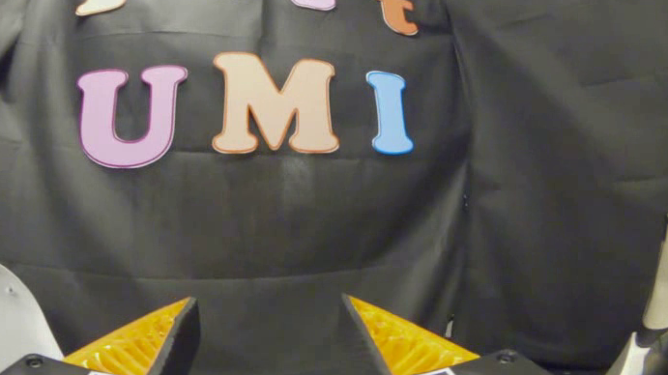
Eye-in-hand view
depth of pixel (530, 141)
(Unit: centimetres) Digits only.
91.8
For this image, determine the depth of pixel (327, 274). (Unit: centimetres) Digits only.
80.9
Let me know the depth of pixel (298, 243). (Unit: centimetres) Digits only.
77.5
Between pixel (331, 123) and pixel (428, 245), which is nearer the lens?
pixel (331, 123)
